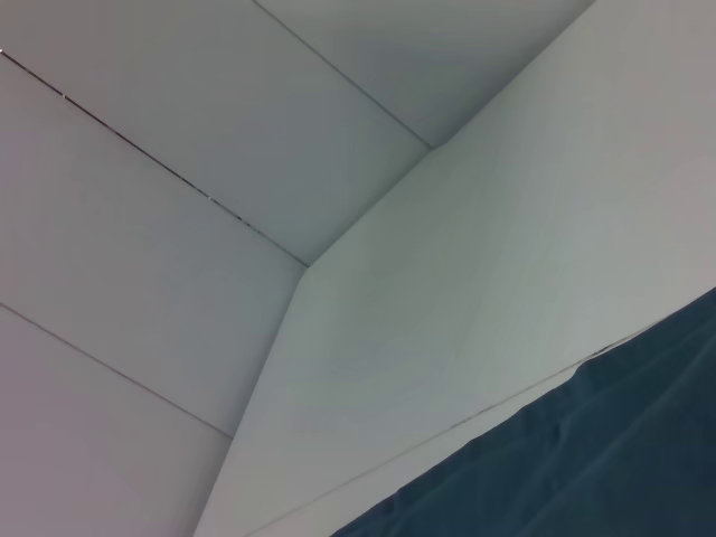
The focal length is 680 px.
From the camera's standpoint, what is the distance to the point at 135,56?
3.660 feet

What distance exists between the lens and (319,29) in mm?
1017

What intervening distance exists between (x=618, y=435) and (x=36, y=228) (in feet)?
3.175

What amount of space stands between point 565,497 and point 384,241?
2.222 feet

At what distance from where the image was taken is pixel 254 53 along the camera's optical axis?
106.9cm

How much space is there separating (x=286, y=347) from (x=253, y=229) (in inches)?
12.02

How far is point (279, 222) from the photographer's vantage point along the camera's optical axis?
52.08 inches

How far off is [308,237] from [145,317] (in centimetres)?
35.6

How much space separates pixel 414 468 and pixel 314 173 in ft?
2.453

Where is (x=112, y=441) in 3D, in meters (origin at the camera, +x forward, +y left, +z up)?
(1.006, 0.370, -0.249)

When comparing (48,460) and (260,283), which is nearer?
(48,460)

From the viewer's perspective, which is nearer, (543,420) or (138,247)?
(543,420)

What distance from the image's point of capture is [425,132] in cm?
110.7

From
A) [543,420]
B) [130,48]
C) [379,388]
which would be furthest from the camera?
[130,48]

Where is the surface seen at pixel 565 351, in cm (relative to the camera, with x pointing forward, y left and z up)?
(48.6, -14.4, -5.7)

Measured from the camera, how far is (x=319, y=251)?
1.359 meters

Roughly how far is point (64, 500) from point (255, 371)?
38.6 centimetres

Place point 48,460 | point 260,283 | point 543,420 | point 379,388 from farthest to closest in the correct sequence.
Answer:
point 260,283, point 48,460, point 379,388, point 543,420

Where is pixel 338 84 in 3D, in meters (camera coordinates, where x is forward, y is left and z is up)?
(1.076, 0.041, 0.298)

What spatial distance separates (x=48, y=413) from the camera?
969 millimetres

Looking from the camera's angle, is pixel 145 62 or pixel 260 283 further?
pixel 260 283

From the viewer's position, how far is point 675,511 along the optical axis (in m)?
0.331

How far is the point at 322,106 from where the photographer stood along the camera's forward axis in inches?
43.85
